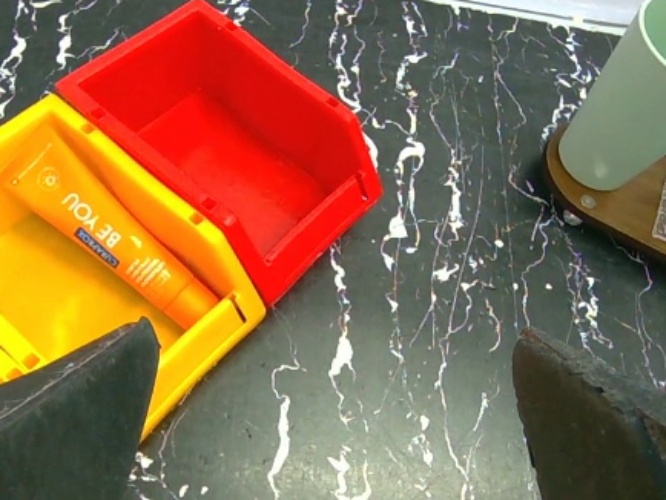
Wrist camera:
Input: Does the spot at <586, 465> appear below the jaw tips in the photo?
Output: yes
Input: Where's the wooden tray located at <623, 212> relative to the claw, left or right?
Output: right
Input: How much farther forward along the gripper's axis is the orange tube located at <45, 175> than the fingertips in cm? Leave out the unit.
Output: 18.7
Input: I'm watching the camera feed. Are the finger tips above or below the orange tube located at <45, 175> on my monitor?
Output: below
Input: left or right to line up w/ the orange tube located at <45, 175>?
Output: left
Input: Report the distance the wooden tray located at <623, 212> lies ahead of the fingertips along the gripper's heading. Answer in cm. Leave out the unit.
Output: 24.5
